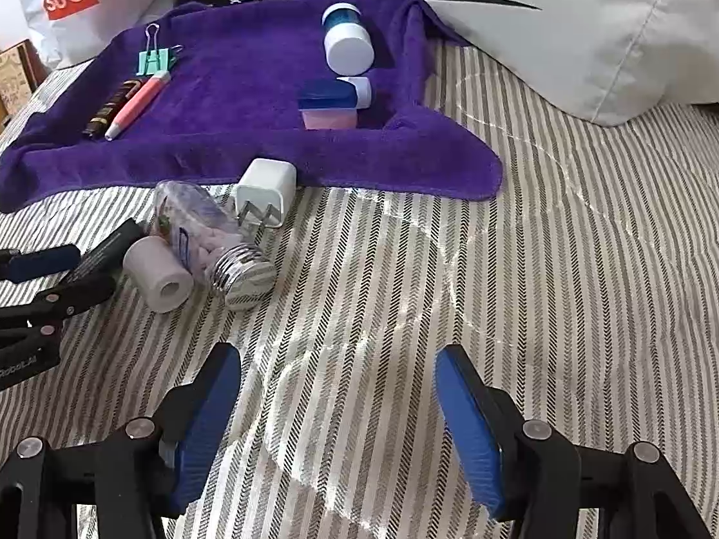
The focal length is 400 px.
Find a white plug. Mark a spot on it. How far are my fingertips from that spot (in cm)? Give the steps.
Where the fingertips would meet: pixel (341, 359), depth ≈ 12.9 cm
White plug: pixel (263, 197), depth ≈ 20.5 cm
Forward = object depth - fingertip depth = 20.5 - 12.9 = 7.6 cm
Right of the fingertips ≈ -4.0 cm
Down from the fingertips ≈ -6.4 cm
Distance = sqrt(forward^2 + right^2 + down^2) = sqrt(7.6^2 + (-4.0)^2 + (-6.4)^2) = 10.7 cm
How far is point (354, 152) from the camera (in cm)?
20.5
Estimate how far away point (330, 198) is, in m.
0.228
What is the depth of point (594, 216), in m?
0.200
